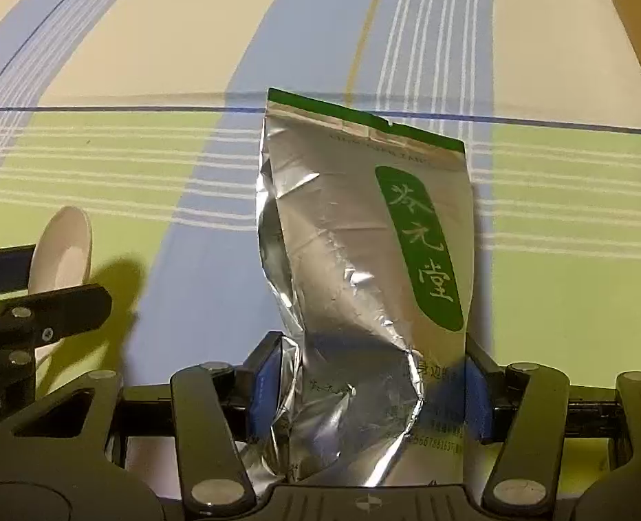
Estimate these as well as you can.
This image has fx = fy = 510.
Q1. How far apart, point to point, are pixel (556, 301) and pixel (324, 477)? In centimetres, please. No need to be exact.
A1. 13

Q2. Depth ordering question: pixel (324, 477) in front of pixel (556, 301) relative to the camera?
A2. yes

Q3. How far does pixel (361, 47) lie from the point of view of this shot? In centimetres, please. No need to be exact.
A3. 28

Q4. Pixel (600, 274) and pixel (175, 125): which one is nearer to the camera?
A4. pixel (600, 274)

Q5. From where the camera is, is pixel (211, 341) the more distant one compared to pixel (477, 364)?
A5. yes

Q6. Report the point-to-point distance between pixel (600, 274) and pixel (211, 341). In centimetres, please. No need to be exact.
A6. 16

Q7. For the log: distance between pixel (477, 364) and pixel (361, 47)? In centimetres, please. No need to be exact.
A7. 22

